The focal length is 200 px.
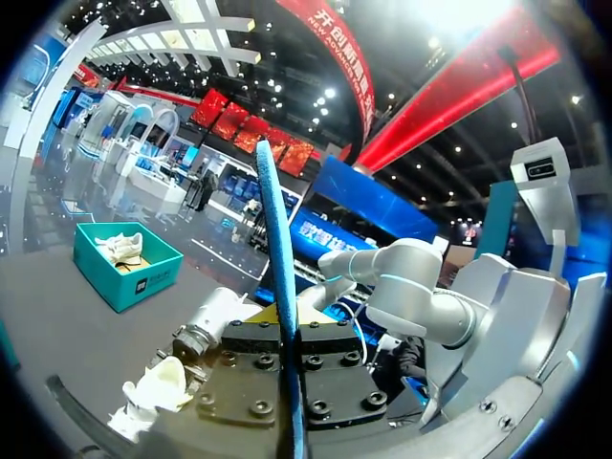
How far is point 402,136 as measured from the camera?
4.235 metres

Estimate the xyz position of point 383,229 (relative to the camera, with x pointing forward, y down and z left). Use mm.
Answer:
(2310, 2, -1030)

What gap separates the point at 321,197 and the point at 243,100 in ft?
20.546

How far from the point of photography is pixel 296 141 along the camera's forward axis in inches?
261.87

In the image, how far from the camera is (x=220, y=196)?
6452 mm

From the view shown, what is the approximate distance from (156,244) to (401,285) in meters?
0.890

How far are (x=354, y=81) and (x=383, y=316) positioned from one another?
4520mm

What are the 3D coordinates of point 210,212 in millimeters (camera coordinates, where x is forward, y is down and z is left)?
(5962, -507, 2780)

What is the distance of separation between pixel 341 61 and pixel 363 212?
2.919 m

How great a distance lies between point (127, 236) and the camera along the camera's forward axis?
64.6 centimetres

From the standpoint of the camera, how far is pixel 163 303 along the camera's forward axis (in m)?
0.570

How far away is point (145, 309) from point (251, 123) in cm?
735.9

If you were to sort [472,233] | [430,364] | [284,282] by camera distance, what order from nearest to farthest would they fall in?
[284,282] < [430,364] < [472,233]

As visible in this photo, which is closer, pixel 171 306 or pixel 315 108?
pixel 171 306

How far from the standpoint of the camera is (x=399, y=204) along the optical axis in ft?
7.584

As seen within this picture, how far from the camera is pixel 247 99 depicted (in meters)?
6.201

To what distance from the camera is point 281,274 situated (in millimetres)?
88

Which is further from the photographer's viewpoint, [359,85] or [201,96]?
[201,96]

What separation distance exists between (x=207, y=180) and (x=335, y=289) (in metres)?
6.365

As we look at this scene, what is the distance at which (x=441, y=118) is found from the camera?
2908 millimetres

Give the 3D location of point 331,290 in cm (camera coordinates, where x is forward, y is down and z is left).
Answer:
(66.5, 21.0, -11.0)

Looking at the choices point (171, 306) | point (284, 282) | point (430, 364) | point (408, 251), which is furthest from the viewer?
point (171, 306)

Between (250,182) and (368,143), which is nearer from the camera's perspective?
(368,143)
